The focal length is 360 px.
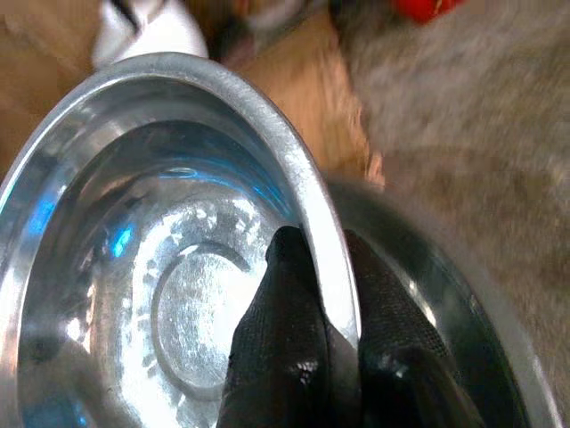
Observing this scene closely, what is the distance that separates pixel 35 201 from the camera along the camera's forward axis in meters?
0.138

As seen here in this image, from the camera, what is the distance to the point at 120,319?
150 millimetres

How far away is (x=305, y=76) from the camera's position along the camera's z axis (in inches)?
11.84

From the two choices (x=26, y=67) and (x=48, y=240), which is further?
(x=26, y=67)

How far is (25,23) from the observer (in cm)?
44.1

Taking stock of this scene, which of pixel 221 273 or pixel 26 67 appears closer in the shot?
pixel 221 273

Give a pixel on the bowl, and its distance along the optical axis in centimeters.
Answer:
(169, 286), 14.5 centimeters

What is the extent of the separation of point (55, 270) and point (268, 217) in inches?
3.69

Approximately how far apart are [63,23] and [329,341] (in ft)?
1.741

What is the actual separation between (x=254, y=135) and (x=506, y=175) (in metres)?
0.140

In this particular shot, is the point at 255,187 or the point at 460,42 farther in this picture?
the point at 460,42

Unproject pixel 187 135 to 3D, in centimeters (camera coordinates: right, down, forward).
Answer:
(-3.3, -2.5, 12.2)

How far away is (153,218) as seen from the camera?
14.8cm

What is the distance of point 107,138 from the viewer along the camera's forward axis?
0.132 meters

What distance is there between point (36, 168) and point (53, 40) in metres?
0.429

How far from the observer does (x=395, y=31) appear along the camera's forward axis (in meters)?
0.264

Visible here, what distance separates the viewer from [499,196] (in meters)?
0.166

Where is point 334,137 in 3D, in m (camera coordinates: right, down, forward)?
(0.033, -0.048, 0.241)
